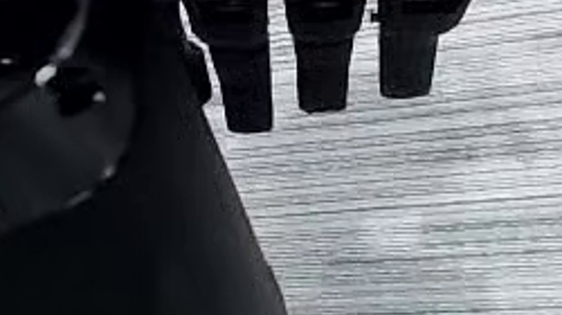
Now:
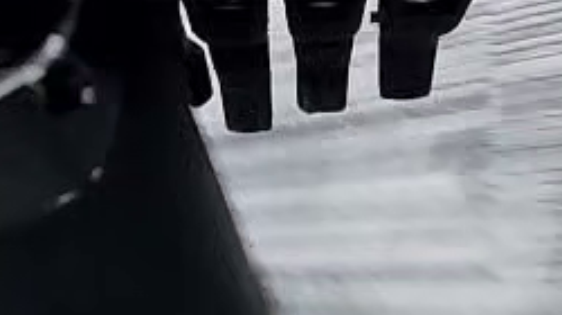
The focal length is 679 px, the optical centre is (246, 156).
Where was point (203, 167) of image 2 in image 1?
on the gripper
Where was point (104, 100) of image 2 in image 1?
on the gripper
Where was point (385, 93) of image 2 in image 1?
on the gripper
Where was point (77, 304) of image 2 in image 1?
on the gripper
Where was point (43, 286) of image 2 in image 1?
on the gripper
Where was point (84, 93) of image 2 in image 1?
on the gripper
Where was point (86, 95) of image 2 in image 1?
on the gripper
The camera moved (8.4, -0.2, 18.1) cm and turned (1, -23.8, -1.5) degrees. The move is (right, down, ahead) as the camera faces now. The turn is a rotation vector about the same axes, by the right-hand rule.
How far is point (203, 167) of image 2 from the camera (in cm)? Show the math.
In image 1: it moves with the camera, so can't triangulate
Depth ≈ 7.5 cm
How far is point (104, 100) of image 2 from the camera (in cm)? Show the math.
In image 1: it moves with the camera, so can't triangulate
Depth ≈ 6.3 cm
